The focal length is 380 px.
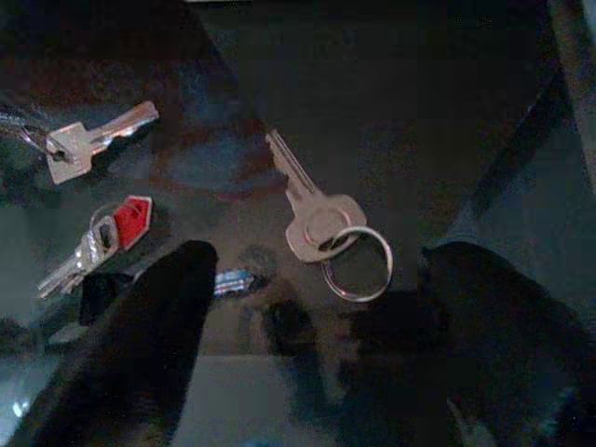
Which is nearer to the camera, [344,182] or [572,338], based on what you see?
[572,338]

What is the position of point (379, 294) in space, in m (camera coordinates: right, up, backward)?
(0.028, -0.026, -0.128)

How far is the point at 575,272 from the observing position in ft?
0.378

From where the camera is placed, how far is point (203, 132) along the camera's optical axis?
15.8cm

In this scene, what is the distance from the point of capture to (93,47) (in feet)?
0.607

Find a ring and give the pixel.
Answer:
[389, 265]

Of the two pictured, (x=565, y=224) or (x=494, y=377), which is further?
(x=565, y=224)

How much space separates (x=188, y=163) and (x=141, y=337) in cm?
10.4

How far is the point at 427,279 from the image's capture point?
0.413 feet

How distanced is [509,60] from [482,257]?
0.088m

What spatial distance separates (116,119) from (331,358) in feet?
0.444

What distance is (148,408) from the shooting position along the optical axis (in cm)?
6.2

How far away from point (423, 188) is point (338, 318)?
54mm

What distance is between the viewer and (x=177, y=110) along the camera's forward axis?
0.538 feet

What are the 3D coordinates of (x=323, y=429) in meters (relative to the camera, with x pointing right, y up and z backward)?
(0.009, -0.071, -0.126)

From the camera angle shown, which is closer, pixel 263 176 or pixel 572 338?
pixel 572 338

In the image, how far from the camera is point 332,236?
0.432 feet

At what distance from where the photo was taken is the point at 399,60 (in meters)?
0.145
